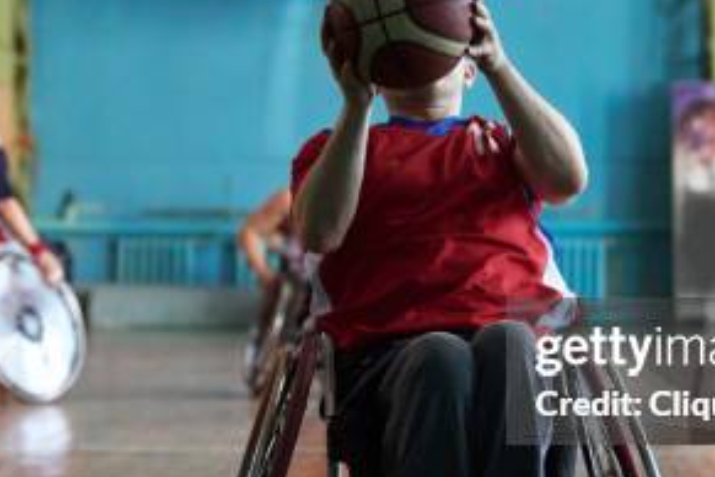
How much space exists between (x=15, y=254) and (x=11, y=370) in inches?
17.9

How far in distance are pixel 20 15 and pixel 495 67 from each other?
10219 millimetres

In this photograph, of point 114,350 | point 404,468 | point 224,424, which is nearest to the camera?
point 404,468

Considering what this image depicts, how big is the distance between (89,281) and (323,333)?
392 inches

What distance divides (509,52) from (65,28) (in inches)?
106

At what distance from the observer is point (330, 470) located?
3.33 metres

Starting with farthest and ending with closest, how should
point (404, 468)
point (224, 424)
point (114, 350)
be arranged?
point (114, 350), point (224, 424), point (404, 468)

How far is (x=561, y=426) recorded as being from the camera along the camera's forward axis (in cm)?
293

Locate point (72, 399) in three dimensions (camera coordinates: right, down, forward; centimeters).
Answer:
(-114, 64, 850)

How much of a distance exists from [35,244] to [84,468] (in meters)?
2.03

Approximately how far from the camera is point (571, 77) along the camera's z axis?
12.7m

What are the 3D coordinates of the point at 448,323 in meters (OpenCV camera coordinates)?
(0.13, 0.12, 3.06)

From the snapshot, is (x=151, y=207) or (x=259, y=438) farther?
(x=151, y=207)

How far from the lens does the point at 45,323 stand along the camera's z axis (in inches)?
329

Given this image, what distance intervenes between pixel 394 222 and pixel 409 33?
12.5 inches

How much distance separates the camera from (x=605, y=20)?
1272 cm

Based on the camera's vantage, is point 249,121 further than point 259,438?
Yes

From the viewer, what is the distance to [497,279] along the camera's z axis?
10.1 feet

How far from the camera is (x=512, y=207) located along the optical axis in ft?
10.3

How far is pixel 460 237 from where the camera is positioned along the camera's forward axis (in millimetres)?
3115

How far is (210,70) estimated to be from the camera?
1281 cm

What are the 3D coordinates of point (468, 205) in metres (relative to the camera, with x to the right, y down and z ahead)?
(0.16, -0.05, 3.13)

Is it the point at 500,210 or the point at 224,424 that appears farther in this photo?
the point at 224,424
